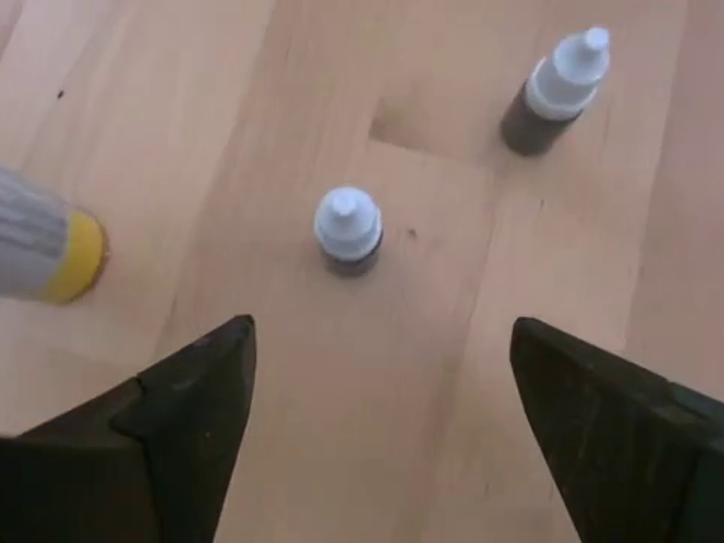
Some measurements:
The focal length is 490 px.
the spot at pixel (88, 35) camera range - 17 centimeters
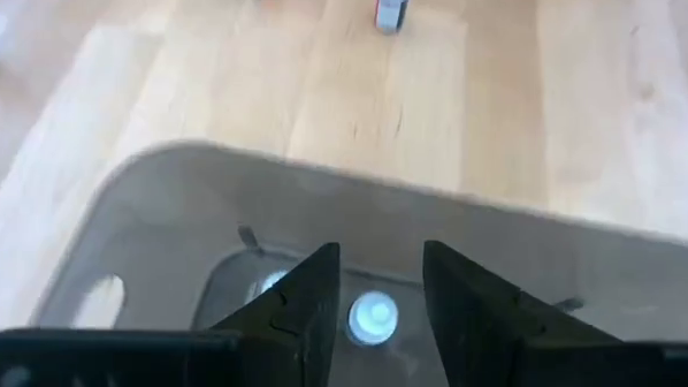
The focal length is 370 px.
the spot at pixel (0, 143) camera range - 20 centimeters
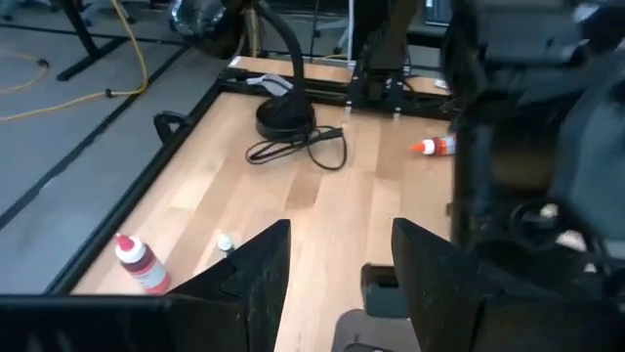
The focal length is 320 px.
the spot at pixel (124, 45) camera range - 278 centimeters
